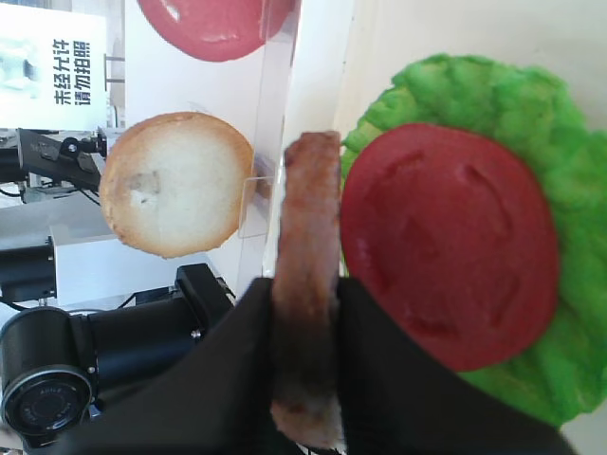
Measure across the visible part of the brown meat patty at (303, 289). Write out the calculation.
Actual span ≈ 1.4 cm
Edges: (272, 289), (336, 289)
Span in pixels = 336 − 272 = 64 px
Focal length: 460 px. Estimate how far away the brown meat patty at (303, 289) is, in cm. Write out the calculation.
Depth = focal length × actual span ÷ span in pixels = 460 × 1.4 ÷ 64 = 10.1 cm
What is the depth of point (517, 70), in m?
0.13
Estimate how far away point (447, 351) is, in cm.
15.1
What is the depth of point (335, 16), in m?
0.22
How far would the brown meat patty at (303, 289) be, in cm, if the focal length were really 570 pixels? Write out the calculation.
Depth = focal length × actual span ÷ span in pixels = 570 × 1.4 ÷ 64 = 12.5 cm
